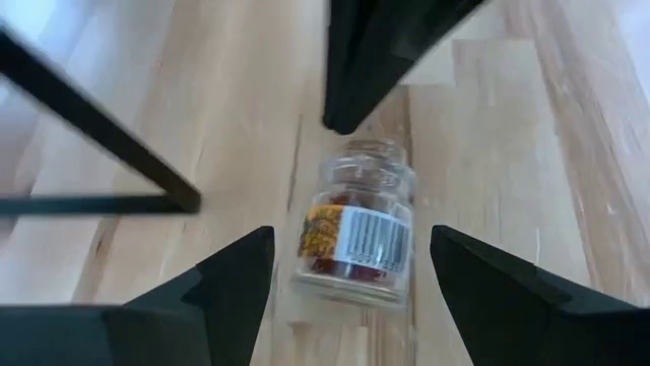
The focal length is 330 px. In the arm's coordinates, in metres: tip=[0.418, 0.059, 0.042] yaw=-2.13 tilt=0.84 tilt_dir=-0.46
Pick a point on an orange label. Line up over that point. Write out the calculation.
Orange label: pixel (321, 225)
Where the gripper would land: (357, 243)
Gap right in the picture ~ -0.012 m
Gap up in the picture ~ 0.006 m
Picture right, in the arm's axes = (cos(yaw), sin(yaw)) = (cos(-2.13), sin(-2.13)) = (-0.531, -0.848)
Picture up, in the arm's axes = (-sin(yaw), cos(yaw)) = (0.848, -0.531)
Move = gap right * picture right + gap up * picture up = -0.012 * (-0.531, -0.848) + 0.006 * (0.848, -0.531) = (0.011, 0.007) m
Goal = tip + move = (0.418, 0.059) + (0.011, 0.007) = (0.429, 0.066) m
Length of the move = sqrt(0.011**2 + 0.007**2) = 0.013 m
Lined up before moving (within 0.02 m)? 0.013 < 0.02, so yes
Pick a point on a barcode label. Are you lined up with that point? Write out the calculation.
Barcode label: pixel (373, 247)
Where the gripper would land: (357, 243)
Gap right in the picture ~ 0.005 m
Gap up in the picture ~ -0.003 m
Picture right, in the arm's axes = (cos(yaw), sin(yaw)) = (cos(-2.13), sin(-2.13)) = (-0.531, -0.848)
Picture up, in the arm's axes = (-sin(yaw), cos(yaw)) = (0.848, -0.531)
Move = gap right * picture right + gap up * picture up = 0.005 * (-0.531, -0.848) + (-0.003) * (0.848, -0.531) = (-0.005, -0.003) m
Goal = tip + move = (0.418, 0.059) + (-0.005, -0.003) = (0.413, 0.056) m
Length of the move = sqrt((-0.005)**2 + (-0.003)**2) = 0.006 m
Lined up (within 0.02 m)? 0.006 < 0.02, so yes
